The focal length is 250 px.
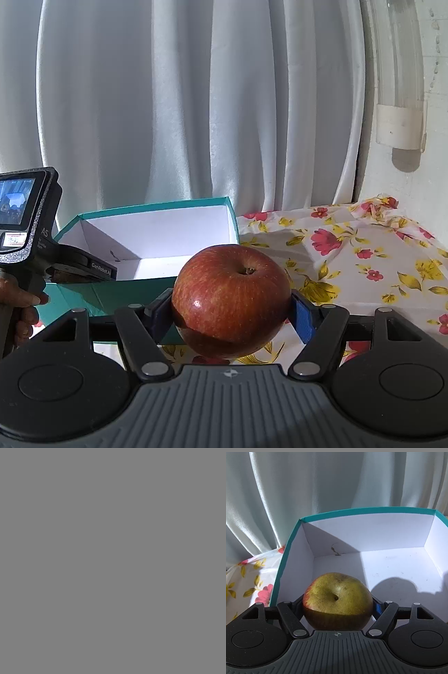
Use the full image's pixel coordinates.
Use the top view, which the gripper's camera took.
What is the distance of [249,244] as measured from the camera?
0.488 m

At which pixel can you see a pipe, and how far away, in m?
(400, 131), 0.366 m

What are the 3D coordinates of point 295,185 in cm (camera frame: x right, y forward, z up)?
(16.4, 57.2, 9.0)

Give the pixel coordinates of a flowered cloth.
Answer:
[382, 262]

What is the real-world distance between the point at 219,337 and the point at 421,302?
36.6 centimetres

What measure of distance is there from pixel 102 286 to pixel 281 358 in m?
0.212

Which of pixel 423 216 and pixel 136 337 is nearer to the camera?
pixel 136 337

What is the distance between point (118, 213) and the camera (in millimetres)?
428

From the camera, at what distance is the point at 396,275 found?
35.9 centimetres

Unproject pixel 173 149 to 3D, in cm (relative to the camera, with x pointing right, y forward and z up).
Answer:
(-9.9, 48.4, 14.7)

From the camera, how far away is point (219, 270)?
0.112m

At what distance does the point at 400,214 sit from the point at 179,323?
0.533m

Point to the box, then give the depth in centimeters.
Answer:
[159,220], 43.5 centimeters

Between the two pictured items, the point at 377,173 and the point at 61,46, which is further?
the point at 377,173

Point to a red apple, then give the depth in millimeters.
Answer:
[231,296], 103 millimeters

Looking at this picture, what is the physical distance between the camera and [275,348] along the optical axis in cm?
27.3

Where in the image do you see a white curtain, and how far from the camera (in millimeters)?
[176,103], 439 millimeters

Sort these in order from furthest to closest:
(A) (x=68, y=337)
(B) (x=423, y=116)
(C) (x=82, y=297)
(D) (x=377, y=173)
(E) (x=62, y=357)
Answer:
1. (D) (x=377, y=173)
2. (B) (x=423, y=116)
3. (C) (x=82, y=297)
4. (A) (x=68, y=337)
5. (E) (x=62, y=357)

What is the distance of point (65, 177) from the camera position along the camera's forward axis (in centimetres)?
43.1

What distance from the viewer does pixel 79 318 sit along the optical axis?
0.077 meters

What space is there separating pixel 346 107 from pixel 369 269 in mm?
381

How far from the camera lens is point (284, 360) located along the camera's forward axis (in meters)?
0.259
